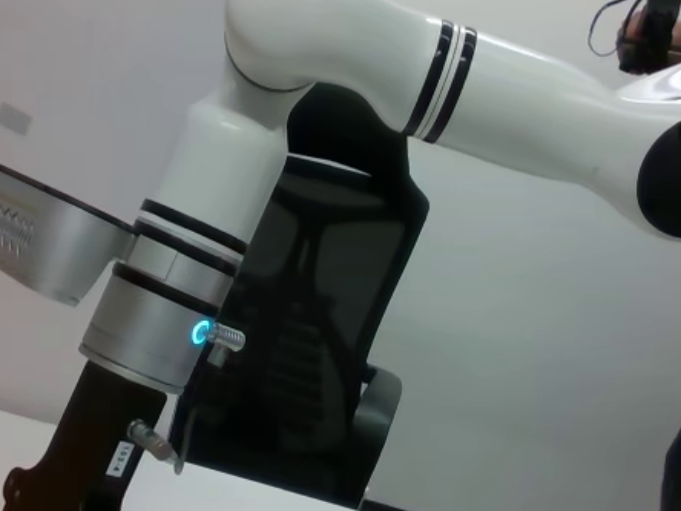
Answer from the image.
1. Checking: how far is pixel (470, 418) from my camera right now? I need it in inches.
110.9 in
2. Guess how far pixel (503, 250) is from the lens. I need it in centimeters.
273.9 cm
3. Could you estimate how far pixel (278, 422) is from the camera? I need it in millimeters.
1903 mm
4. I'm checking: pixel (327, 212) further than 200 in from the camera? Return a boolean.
false
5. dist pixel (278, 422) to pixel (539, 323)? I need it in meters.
1.137 m
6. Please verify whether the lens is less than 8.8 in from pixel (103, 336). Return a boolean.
false
